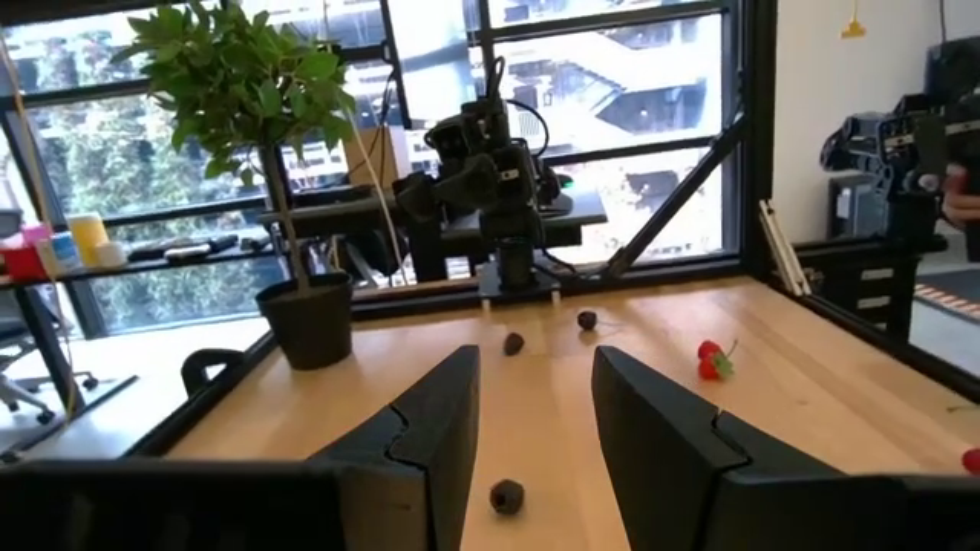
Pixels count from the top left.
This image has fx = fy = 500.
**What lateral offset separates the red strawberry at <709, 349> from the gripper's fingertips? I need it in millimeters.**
right by 204 millimeters

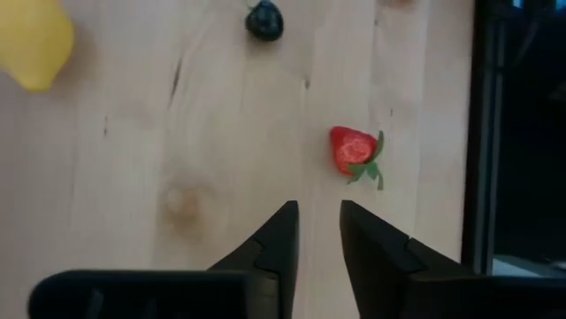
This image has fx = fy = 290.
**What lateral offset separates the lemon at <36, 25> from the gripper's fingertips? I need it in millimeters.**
left by 128 millimeters

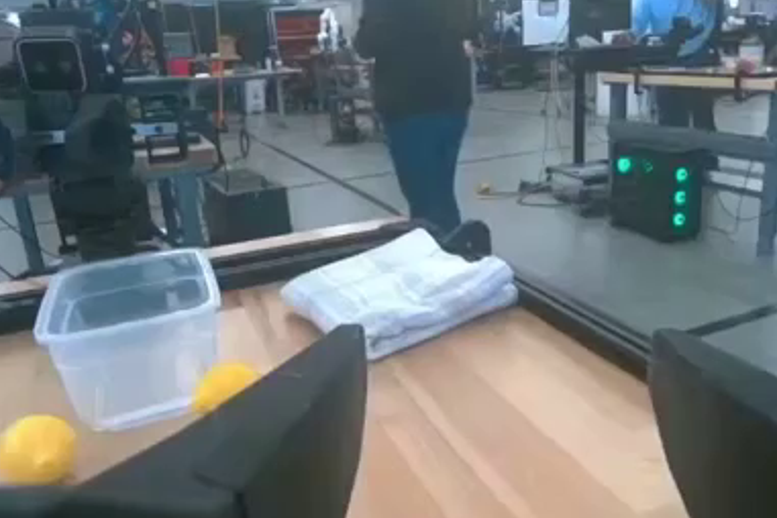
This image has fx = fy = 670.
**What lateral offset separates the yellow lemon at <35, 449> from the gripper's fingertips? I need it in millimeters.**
left by 260 millimeters

